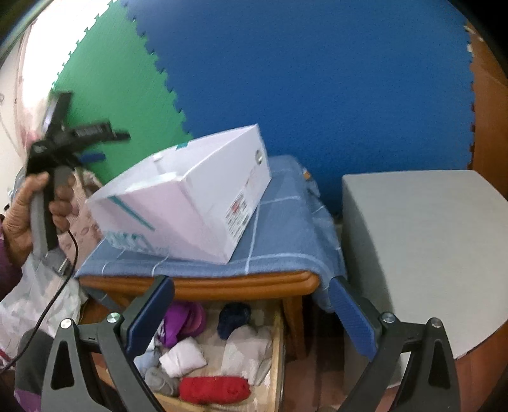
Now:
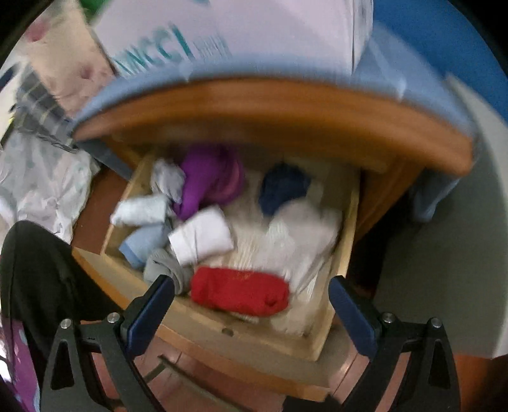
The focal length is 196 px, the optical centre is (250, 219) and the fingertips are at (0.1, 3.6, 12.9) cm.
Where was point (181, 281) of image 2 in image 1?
[172, 388]
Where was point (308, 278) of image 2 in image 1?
[262, 375]
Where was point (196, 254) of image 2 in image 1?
[180, 369]
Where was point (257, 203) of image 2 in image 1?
[217, 333]
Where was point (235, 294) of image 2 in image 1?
[210, 391]
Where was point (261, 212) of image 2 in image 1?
[220, 338]
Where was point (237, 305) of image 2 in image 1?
[212, 397]
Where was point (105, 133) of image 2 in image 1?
[106, 289]
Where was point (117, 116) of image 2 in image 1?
[114, 283]
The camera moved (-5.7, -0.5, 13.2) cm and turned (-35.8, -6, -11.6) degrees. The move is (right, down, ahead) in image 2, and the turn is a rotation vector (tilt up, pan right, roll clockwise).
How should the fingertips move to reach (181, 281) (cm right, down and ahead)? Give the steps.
Same point in image 1: (172, 388)
Lens distortion: too large to triangulate
Depth ≈ 24.0 cm
Right of the camera ≈ -9.2 cm
Down from the camera ≈ 8.4 cm
Offset = (right, down, depth) - fingertips = (-9.2, 8.4, 24.0) - (0.1, 3.6, 12.9) = (-9.3, 4.8, 11.1) cm
If I closed now, would that point be between the fingertips? no
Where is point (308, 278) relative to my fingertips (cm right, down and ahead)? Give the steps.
Same point in image 1: (262, 375)
Lens distortion: too large to triangulate
Depth ≈ 24.2 cm
Right of the camera ≈ 7.7 cm
Down from the camera ≈ 7.9 cm
Offset = (right, down, depth) - fingertips = (7.7, 7.9, 24.2) - (0.1, 3.6, 12.9) = (7.6, 4.3, 11.3) cm
If I closed now, would that point be between the fingertips? no
